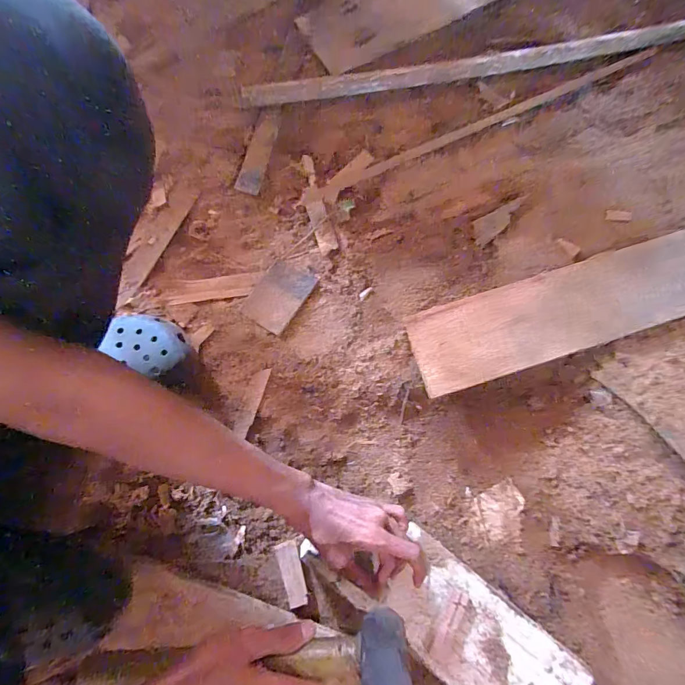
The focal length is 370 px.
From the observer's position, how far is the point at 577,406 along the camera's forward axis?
52.1 centimetres

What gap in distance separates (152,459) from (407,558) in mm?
263

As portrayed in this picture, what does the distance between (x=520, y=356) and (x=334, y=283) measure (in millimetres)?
275

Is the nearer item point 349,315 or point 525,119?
point 349,315

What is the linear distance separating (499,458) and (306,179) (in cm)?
50.6

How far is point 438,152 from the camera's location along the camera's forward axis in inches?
22.15

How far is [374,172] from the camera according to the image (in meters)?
0.561

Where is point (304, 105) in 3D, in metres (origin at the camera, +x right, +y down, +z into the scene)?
(-0.057, -0.363, 0.568)

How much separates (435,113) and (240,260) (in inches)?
14.84

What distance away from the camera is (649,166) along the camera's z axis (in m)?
0.585

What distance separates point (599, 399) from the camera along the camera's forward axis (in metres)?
0.514

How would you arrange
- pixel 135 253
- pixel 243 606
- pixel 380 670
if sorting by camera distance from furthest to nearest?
1. pixel 135 253
2. pixel 243 606
3. pixel 380 670

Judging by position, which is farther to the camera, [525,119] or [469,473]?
[525,119]

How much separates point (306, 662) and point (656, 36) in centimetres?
101.4

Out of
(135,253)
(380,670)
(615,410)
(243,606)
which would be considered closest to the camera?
(380,670)

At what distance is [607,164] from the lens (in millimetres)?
582

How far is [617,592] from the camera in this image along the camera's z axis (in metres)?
0.491

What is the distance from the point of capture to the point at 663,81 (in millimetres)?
615

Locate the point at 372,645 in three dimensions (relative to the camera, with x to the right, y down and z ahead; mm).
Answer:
(27, 269, 329)

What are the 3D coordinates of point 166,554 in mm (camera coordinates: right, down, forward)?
(-222, 266, 466)

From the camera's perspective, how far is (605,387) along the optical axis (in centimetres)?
50.9

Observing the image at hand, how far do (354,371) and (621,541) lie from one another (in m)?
0.408
